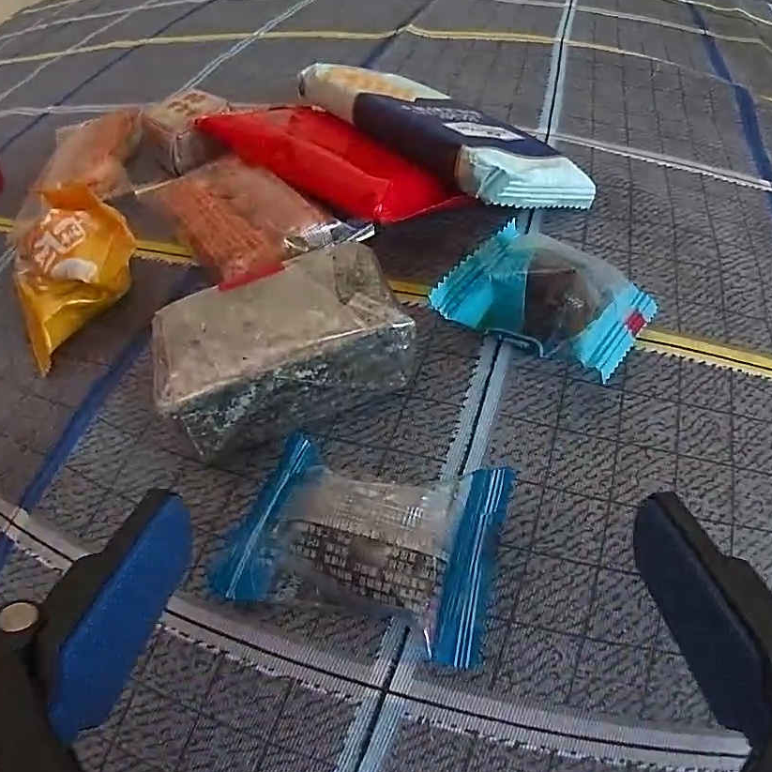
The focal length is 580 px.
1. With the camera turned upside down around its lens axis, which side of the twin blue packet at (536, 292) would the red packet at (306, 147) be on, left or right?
right
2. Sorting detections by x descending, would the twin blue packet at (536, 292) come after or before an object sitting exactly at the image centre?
before
